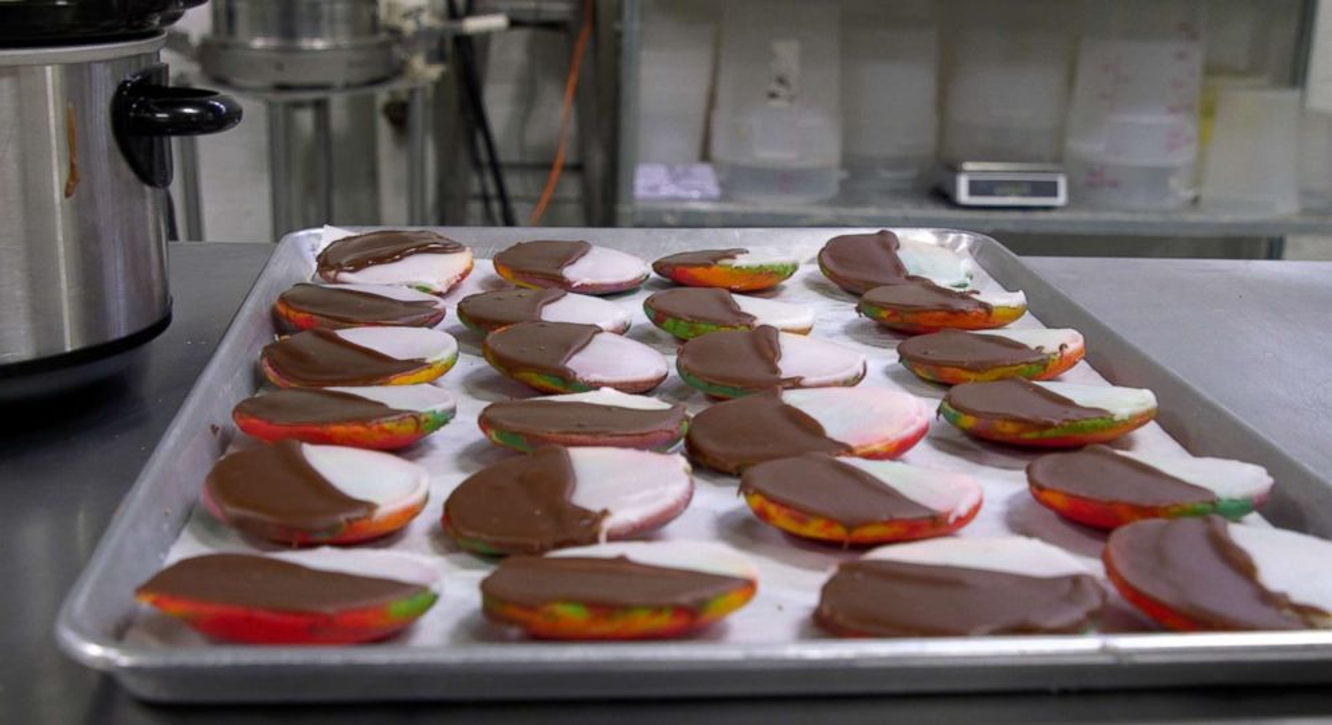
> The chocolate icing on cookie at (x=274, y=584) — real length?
That's around 8.5 centimetres.
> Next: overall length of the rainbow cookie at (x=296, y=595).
close to 9.3 centimetres
